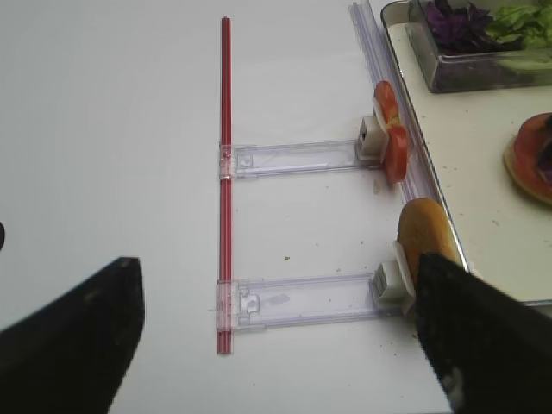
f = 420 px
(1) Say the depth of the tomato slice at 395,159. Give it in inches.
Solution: 13.5 in.
